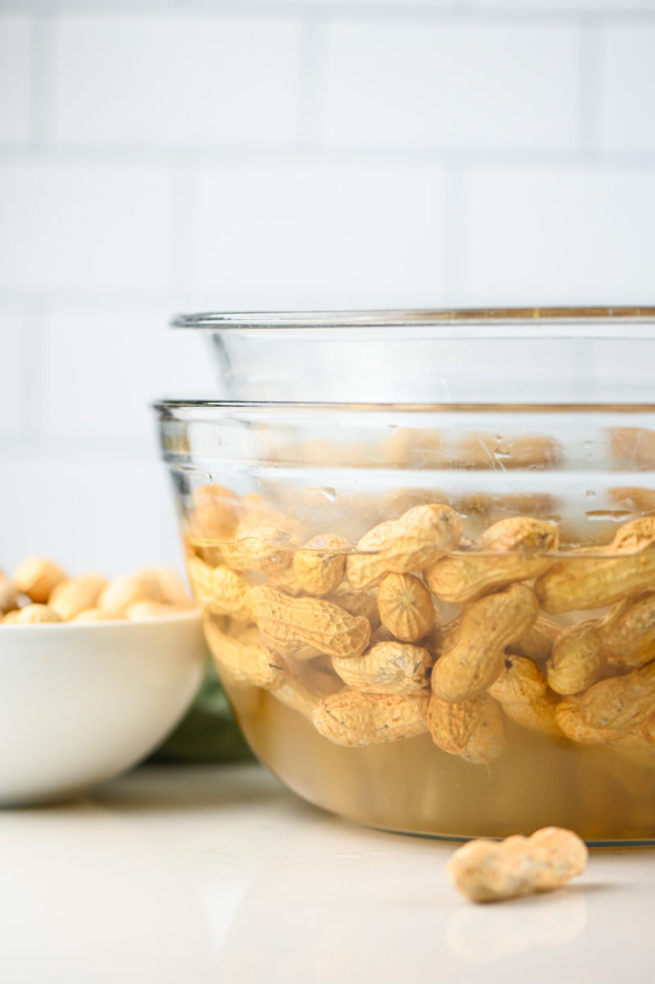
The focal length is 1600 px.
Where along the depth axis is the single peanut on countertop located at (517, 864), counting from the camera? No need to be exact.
44 centimeters.
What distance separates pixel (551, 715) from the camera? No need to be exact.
47 centimeters.
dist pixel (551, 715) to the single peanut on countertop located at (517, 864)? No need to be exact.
5 centimeters.
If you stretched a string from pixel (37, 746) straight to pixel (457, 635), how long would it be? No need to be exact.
15 centimeters.
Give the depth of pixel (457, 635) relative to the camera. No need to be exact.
47 centimeters.
